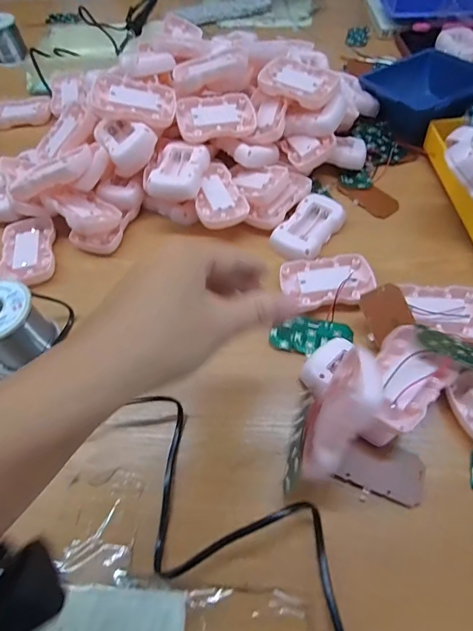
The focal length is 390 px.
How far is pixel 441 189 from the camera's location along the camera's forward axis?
17.81 inches

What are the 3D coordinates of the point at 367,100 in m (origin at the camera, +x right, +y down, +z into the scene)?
(0.172, -0.282, 0.497)

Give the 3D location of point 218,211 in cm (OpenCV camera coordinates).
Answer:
(-1.9, -11.1, 41.1)

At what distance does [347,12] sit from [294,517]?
37.08 inches

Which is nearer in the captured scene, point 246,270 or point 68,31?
point 246,270

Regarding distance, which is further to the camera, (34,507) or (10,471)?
(34,507)

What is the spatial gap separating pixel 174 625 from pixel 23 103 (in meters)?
0.69

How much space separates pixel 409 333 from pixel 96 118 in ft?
1.34

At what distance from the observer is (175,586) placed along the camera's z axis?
0.873 feet

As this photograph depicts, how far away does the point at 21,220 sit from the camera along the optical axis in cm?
45.0

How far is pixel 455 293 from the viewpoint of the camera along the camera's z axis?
1.197 ft

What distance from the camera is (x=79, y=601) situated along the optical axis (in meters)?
0.26

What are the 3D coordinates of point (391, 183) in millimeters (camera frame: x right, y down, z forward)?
(189, -161, 465)

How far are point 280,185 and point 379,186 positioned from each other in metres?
0.13

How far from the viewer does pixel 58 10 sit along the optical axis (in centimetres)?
82.2

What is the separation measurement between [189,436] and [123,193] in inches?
10.81

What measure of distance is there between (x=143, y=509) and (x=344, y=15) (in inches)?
37.37

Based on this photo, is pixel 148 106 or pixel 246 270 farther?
pixel 148 106

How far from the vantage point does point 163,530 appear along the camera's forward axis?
284 millimetres

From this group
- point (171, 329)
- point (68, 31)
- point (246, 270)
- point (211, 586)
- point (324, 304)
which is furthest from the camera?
point (68, 31)

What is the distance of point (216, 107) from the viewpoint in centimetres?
44.5

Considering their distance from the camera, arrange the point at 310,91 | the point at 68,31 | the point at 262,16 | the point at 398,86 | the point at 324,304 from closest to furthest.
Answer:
the point at 324,304 → the point at 310,91 → the point at 398,86 → the point at 68,31 → the point at 262,16

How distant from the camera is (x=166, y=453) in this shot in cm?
31.2
